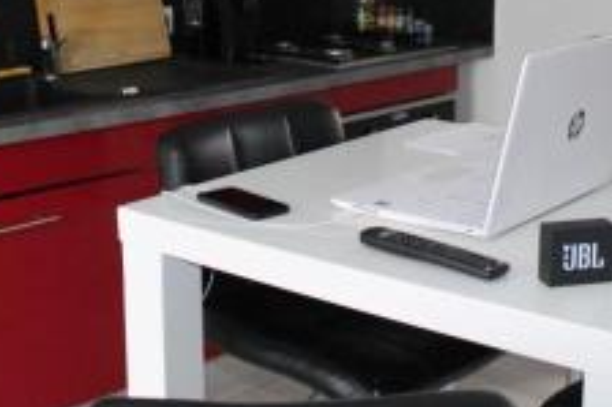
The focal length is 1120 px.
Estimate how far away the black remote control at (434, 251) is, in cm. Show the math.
Edges: (360, 232), (506, 273)
Physical size across the view ~ 23.9 cm
Size in the image = sqrt((506 - 360)**2 + (273 - 232)**2) = 152 px
Distance = focal length * physical size / size in the image = 1120 * 23.9 / 152 = 176.1 cm
